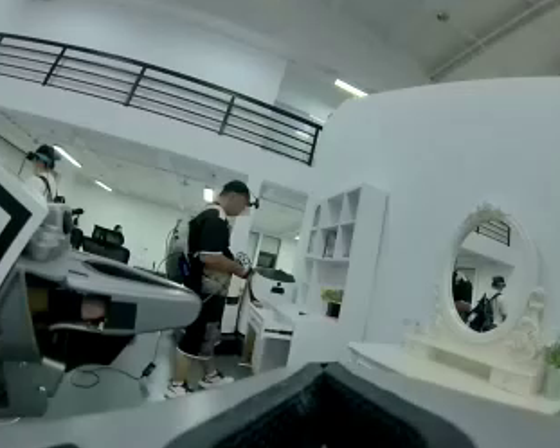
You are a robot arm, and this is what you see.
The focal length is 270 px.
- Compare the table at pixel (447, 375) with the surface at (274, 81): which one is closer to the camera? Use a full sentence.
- In this photo, of the table at pixel (447, 375) and the surface at (274, 81), the one closer to the camera is the table at pixel (447, 375).
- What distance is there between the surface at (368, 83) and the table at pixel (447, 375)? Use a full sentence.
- Between the surface at (368, 83) and the table at pixel (447, 375), the distance is 549 centimeters.
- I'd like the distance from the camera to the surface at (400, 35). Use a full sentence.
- In camera coordinates, the surface at (400, 35) has a depth of 432 centimeters.
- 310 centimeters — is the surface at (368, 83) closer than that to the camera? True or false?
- False.
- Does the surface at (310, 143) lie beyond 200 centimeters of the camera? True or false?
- True.
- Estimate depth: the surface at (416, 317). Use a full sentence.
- In camera coordinates, the surface at (416, 317) has a depth of 143 centimeters.
